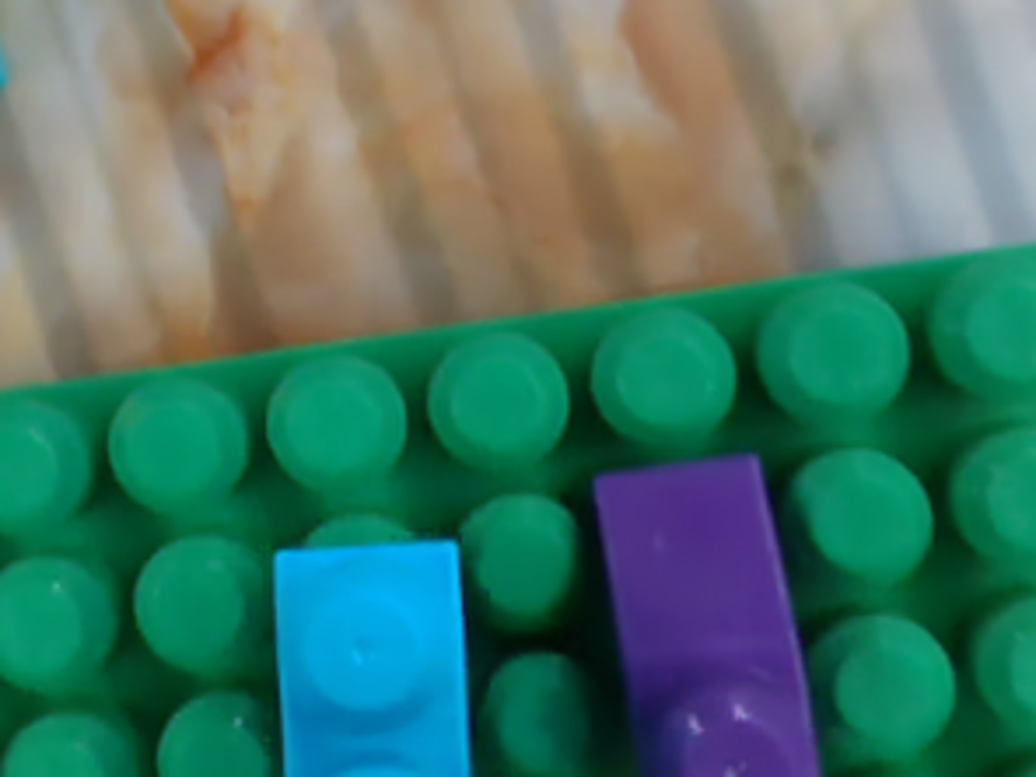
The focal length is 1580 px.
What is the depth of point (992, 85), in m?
0.34
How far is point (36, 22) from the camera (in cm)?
35.0
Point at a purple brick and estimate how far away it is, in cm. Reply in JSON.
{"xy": [701, 596], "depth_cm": 28.7}
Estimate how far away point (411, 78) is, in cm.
34.5
